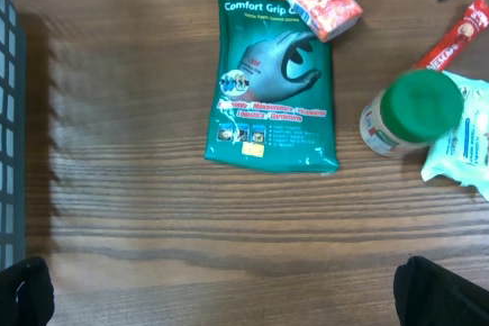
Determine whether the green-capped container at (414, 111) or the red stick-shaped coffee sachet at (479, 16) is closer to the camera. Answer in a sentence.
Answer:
Of the green-capped container at (414, 111) and the red stick-shaped coffee sachet at (479, 16), nearest the camera position is the green-capped container.
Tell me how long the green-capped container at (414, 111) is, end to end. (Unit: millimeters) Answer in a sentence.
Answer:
At its longest, the green-capped container at (414, 111) measures roughly 96 mm.
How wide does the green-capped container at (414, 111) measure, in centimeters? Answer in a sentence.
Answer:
The estimated width of the green-capped container at (414, 111) is 5.9 cm.
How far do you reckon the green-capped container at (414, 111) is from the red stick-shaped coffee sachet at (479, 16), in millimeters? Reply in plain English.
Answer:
Straight-line distance, the green-capped container at (414, 111) to the red stick-shaped coffee sachet at (479, 16): 209 mm.
